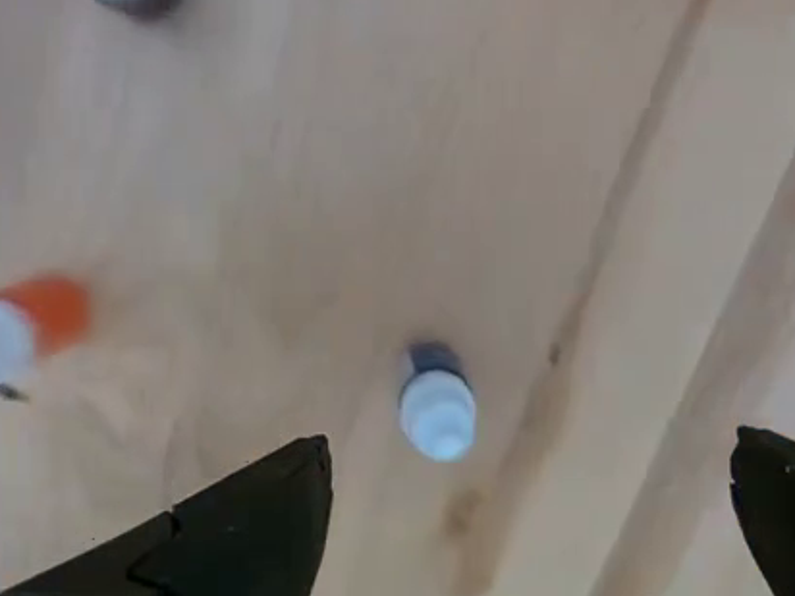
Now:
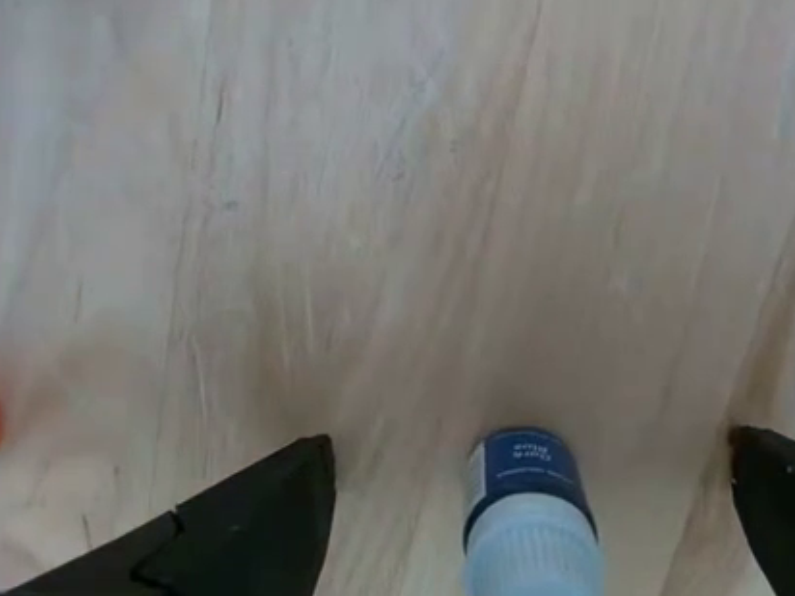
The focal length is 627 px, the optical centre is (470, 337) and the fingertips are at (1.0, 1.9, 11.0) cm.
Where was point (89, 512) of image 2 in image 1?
[146, 388]
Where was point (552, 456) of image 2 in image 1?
[448, 358]
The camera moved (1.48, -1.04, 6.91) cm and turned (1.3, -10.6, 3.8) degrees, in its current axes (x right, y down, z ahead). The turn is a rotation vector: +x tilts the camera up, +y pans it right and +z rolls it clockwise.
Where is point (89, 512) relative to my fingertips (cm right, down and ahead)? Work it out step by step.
Same point in image 1: (146, 388)
Lens distortion: small
Without the rotation = (146, 388) rotated by (-1.3, 10.6, -3.8) degrees = (285, 414)
Disparity in x = 285 - 89 = 196 px
Pixels from centre = 285 - 470 = -185 px
Depth = (focal length · move right - pixels from centre · move ahead) / disparity = (627 · 1.48 - (-185) · 6.91) / 196 = (927.96 - (-1278.35)) / 196 = 2206.31 / 196 = 11.3 cm
Right of the camera = (x - centre x) · depth / focal length = (89 - 470) · 11.3 / 627 = -6.9 cm
Down from the camera = (y - centre y) · depth / focal length = (512 - 337) · 11.3 / 627 = 3.2 cm
From the fingertips = (right, down, depth) - fingertips = (-6.9, 3.2, 11.3) - (1.0, 1.9, 11.0) = (-7.9, 1.3, 0.3) cm
Between the fingers? no
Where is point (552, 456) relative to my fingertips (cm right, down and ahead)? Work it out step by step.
Same point in image 1: (448, 358)
Lens distortion: small
Without the rotation = (448, 358) rotated by (-1.3, 10.6, -3.8) degrees = (567, 370)
Disparity in y = 370 - 456 = -86 px
Pixels from centre = 370 - 337 = 33 px
Depth = (focal length · move down - pixels from centre · move ahead) / disparity = (627 · (-1.04) - 33 · 6.91) / (-86) = (-652.08 - 228.03) / (-86) = -880.11 / (-86) = 10.2 cm
Right of the camera = (x - centre x) · depth / focal length = (552 - 470) · 10.2 / 627 = 1.3 cm
Down from the camera = (y - centre y) · depth / focal length = (456 - 337) · 10.2 / 627 = 1.9 cm
From the fingertips = (right, down, depth) - fingertips = (1.3, 1.9, 10.2) - (1.0, 1.9, 11.0) = (0.3, 0.0, -0.8) cm
Between the fingers? yes
